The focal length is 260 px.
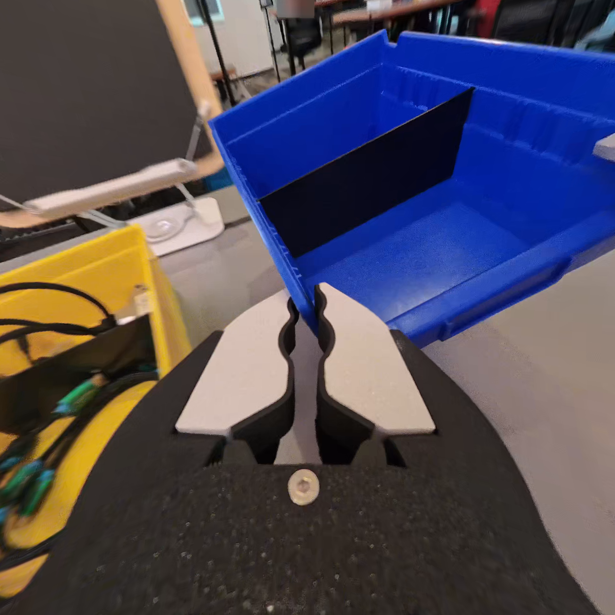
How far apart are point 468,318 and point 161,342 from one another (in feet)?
0.682

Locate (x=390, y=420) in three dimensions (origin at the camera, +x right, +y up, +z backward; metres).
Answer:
(0.021, -0.028, -0.065)

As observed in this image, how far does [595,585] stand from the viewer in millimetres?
155

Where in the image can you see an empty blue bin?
(299, 100)

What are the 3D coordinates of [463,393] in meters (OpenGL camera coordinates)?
(0.043, -0.024, -0.071)

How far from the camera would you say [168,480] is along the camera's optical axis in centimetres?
5.3

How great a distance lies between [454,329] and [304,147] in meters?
0.278

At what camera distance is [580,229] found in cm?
13.4

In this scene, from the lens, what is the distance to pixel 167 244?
47.0 cm

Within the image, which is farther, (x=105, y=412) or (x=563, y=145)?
(x=105, y=412)

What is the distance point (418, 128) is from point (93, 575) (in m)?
0.280

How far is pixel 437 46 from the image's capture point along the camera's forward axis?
8.72 inches

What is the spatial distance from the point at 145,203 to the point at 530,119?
235.5 centimetres

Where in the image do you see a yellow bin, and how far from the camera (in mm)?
[100,266], 327 mm

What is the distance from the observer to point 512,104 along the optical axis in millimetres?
186

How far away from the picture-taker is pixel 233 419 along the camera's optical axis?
65 millimetres

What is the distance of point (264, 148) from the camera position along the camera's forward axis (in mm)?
297

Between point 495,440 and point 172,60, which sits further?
point 172,60

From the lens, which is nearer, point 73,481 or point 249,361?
point 249,361

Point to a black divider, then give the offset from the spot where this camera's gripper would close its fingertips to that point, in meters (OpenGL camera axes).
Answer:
(366, 173), offset (0.051, 0.105, -0.077)
